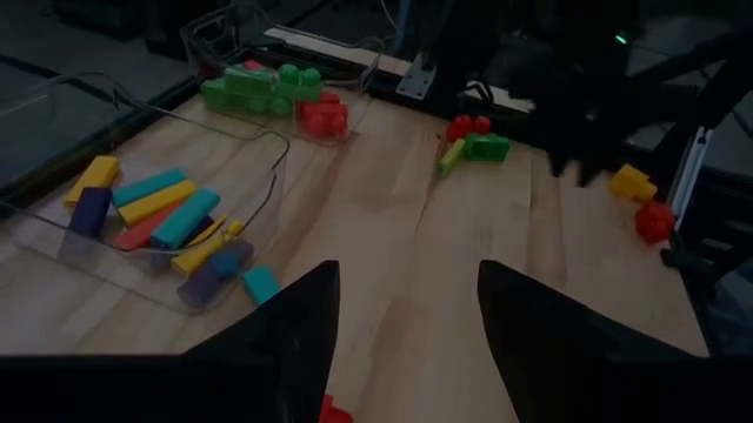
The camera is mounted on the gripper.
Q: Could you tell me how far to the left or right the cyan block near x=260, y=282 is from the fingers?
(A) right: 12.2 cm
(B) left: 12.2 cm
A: B
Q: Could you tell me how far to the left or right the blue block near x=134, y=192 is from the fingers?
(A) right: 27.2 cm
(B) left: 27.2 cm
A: B
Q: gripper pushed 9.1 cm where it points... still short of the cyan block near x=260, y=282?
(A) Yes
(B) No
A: A
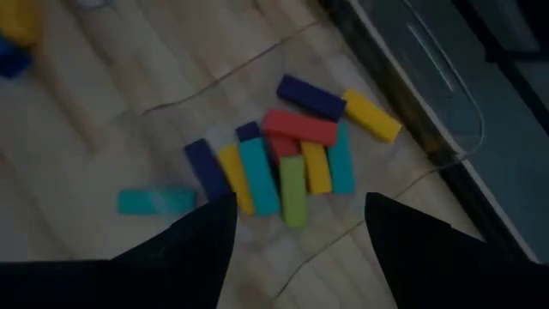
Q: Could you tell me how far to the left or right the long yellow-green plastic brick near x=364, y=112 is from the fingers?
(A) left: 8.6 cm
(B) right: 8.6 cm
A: B
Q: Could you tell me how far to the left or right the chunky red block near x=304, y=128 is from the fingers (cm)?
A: right: 1.7 cm
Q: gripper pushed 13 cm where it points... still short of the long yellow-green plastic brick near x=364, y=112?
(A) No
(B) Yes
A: B
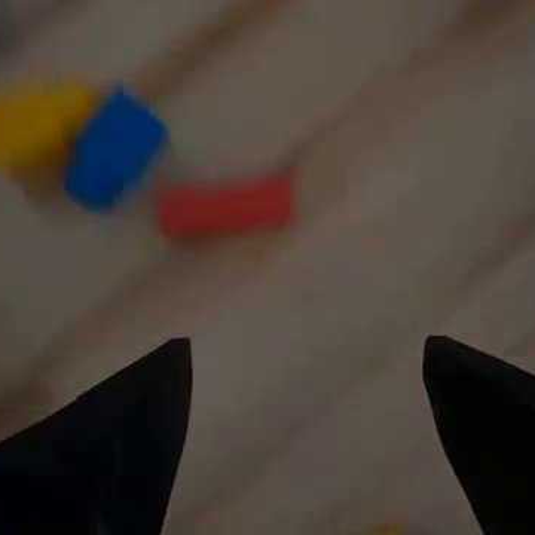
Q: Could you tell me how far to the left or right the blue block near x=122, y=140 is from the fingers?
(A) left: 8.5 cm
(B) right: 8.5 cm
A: A
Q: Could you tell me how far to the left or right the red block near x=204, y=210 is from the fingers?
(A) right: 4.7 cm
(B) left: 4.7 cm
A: B
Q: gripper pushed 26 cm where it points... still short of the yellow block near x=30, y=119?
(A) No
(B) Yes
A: A
